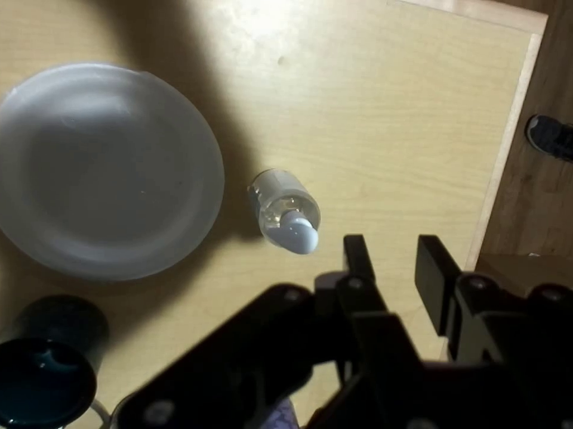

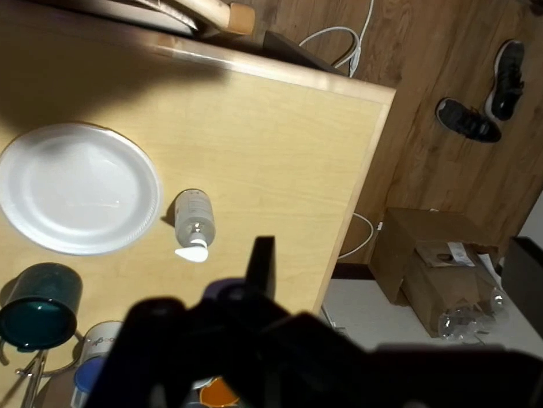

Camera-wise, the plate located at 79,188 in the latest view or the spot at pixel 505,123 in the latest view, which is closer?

the plate located at 79,188 in the latest view

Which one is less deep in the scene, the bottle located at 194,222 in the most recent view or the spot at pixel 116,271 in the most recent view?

the bottle located at 194,222 in the most recent view

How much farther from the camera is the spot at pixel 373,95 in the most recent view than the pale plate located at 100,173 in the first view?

25.0 cm

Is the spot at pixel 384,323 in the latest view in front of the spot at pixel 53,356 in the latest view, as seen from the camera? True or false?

false

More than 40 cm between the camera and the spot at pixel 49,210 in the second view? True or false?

true

